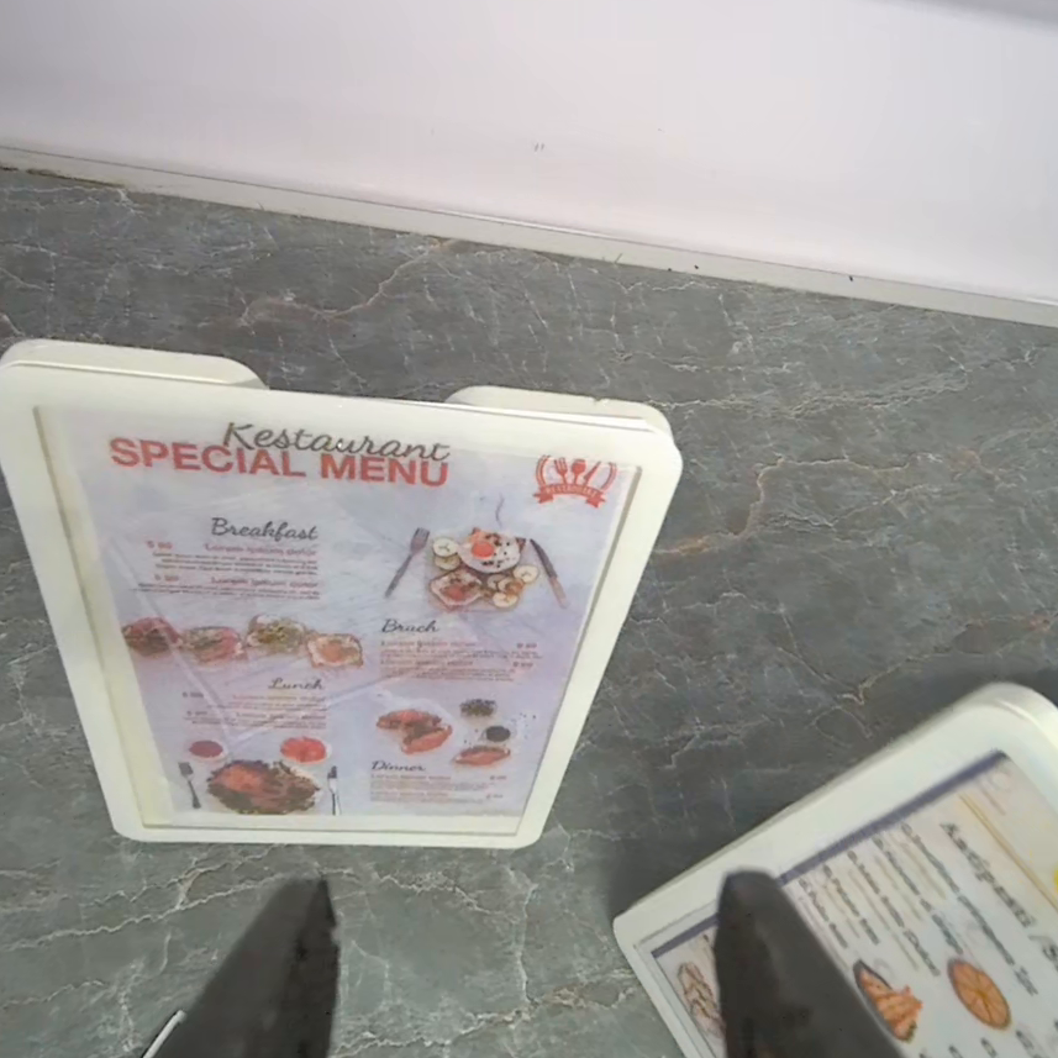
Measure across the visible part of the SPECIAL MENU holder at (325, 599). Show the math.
Real size ≈ 16.7 cm
Edges: (38, 583), (615, 645)
Size in the image = √((615 - 38)² + (645 - 583)²) = 580 px
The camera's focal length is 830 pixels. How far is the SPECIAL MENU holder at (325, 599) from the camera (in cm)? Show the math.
Distance = focal length × real size / size in the image = 830 × 16.7 / 580 = 23.9 cm
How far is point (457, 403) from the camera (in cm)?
20.3
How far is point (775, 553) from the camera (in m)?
0.448
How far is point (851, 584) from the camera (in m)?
0.447
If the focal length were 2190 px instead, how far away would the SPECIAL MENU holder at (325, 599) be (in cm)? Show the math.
Distance = focal length × real size / size in the image = 2190 × 16.7 / 580 = 63.1 cm
